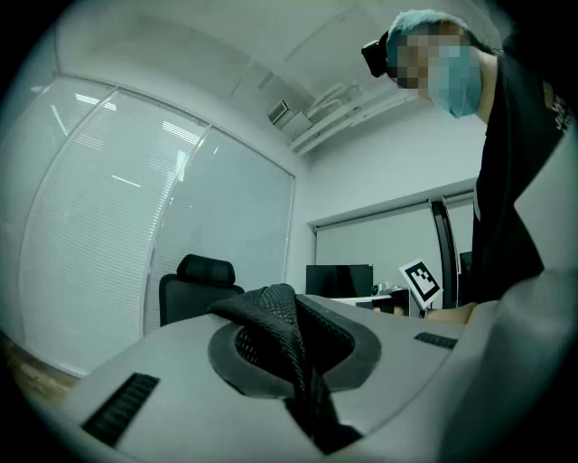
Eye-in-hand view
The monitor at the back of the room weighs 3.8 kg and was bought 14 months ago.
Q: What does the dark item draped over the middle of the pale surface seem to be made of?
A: It seems to be made of a textured, mesh-like fabric.
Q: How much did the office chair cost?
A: Can't tell from the photo.
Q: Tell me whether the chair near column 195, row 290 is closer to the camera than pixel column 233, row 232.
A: Yes.
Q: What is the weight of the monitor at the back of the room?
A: The monitor weighs 3.8 kg.
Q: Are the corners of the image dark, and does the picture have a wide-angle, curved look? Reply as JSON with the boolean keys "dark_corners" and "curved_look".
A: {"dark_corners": true, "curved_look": true}
